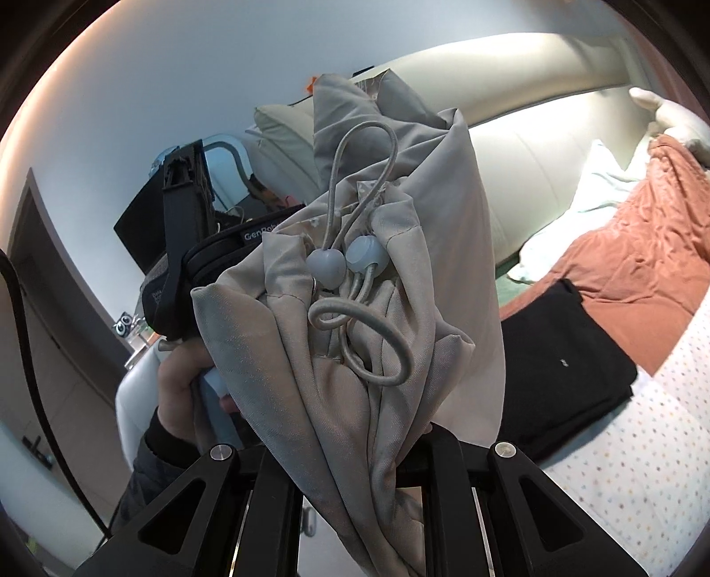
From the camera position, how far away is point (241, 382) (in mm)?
62

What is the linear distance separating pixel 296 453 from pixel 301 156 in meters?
0.557

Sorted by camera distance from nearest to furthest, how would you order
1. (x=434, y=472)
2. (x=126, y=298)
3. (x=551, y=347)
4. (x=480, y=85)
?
(x=434, y=472), (x=551, y=347), (x=480, y=85), (x=126, y=298)

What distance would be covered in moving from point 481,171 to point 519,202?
0.440 ft

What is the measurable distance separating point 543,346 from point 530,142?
569mm

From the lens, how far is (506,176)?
1.858 feet

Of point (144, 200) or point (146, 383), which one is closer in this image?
point (146, 383)

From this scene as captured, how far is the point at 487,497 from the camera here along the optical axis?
60 mm

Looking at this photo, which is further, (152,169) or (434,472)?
(152,169)

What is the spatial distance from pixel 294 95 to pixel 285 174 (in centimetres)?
27.3

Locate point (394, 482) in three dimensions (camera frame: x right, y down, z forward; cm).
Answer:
(1.1, 5.1, 6.8)

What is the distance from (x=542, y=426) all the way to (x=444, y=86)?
28.90 inches

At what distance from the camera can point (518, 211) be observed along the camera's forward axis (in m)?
0.595

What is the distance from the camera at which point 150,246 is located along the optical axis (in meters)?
0.625

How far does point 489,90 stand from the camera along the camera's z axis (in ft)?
1.632

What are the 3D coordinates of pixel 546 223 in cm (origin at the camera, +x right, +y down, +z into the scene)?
(52.7, -22.9, 60.8)

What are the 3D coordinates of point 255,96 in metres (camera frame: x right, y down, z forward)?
(-0.277, -0.570, 0.551)

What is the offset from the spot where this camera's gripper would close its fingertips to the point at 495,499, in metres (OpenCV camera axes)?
(0.037, 0.017, -0.075)

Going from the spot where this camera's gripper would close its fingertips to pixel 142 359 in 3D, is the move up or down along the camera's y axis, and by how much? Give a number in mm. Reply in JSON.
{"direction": "down", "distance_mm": 67}

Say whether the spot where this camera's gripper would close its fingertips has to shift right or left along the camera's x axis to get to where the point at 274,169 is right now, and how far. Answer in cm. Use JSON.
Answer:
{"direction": "left", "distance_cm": 19.4}

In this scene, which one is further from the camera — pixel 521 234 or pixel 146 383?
pixel 521 234

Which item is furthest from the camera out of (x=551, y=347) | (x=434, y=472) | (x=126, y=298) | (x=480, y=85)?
(x=126, y=298)

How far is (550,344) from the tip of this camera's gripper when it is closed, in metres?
0.381

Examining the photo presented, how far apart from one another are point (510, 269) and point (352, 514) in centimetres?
72.0

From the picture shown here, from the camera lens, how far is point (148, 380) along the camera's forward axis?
38.6 centimetres

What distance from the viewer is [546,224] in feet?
1.999

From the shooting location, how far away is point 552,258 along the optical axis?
0.565 meters
